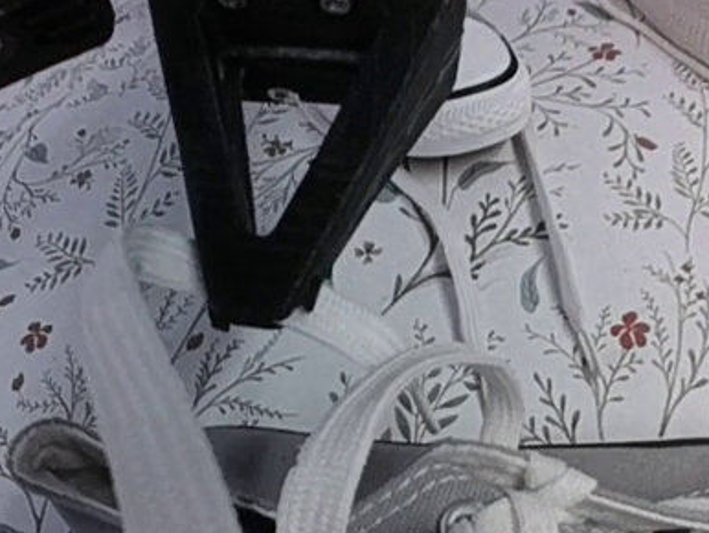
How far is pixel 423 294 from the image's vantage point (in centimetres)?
22.3

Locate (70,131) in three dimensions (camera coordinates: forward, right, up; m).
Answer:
(0.359, -0.176, 0.087)

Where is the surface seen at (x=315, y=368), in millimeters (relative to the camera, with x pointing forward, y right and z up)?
(210, -13, -35)

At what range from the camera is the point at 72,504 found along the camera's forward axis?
0.119 m

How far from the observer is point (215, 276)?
112mm

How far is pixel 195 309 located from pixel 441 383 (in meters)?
0.101

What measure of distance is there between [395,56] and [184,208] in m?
0.191

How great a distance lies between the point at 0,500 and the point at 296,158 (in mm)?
195

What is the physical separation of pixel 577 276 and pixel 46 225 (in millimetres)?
254

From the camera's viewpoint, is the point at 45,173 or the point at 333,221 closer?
the point at 333,221

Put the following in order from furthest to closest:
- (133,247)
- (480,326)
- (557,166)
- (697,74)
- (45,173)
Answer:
(45,173), (697,74), (557,166), (480,326), (133,247)

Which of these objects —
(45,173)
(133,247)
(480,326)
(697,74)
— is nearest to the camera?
(133,247)

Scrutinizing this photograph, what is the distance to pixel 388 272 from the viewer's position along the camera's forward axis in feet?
0.763

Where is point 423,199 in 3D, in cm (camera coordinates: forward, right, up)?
(24.9, 2.8, 2.7)

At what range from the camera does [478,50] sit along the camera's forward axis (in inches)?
9.75

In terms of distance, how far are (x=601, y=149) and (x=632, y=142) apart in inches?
0.64

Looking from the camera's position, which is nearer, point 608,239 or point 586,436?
point 586,436

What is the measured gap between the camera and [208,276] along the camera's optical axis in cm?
11.2

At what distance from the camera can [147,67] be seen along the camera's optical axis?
0.391 m

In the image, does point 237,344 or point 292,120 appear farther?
point 292,120

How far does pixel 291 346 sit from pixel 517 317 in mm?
79

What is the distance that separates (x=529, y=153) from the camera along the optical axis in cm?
25.5

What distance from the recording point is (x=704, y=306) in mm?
197
